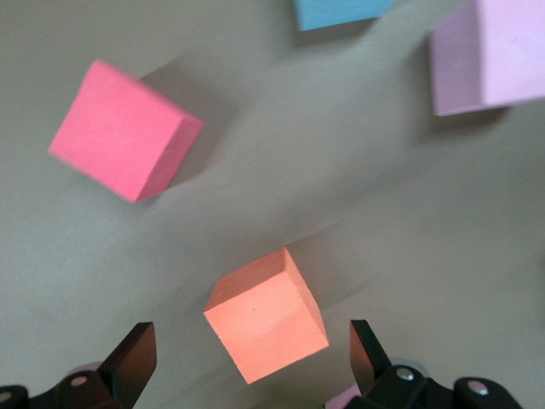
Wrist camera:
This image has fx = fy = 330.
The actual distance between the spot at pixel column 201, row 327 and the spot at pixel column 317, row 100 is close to 20.9 cm.
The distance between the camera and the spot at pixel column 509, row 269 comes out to 27.1 cm.
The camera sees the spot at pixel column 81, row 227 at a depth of 26.6 cm.
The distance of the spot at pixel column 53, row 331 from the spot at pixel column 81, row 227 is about 9.9 cm.
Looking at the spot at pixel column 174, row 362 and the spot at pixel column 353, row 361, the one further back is the spot at pixel column 174, row 362.
